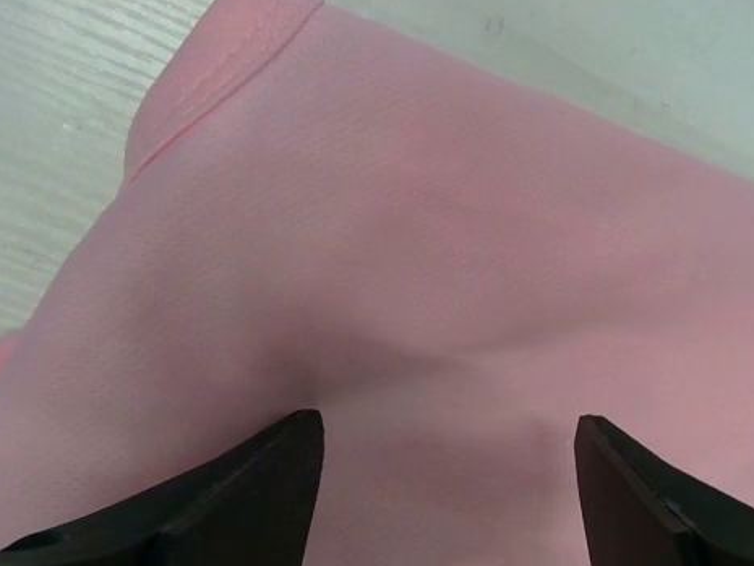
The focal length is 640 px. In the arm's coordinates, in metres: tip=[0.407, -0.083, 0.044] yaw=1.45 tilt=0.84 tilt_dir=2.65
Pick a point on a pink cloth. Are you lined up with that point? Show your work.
Pink cloth: pixel (368, 231)
Where the gripper would land if it went straight down: (436, 420)
Gap right in the image ~ -0.018 m
Gap up in the image ~ 0.045 m
Image right, in the arm's axes = (cos(yaw), sin(yaw)) = (cos(1.45), sin(1.45)) = (0.121, 0.993)
Image up, in the arm's axes = (-sin(yaw), cos(yaw)) = (-0.993, 0.121)
Move = gap right * image right + gap up * image up = -0.018 * (0.121, 0.993) + 0.045 * (-0.993, 0.121) = (-0.047, -0.012) m
Target = tip + move = (0.407, -0.083) + (-0.047, -0.012) = (0.360, -0.095) m
Length of the move = sqrt((-0.047)**2 + (-0.012)**2) = 0.049 m
Lined up (within 0.02 m)? 0.049 >= 0.02, so no
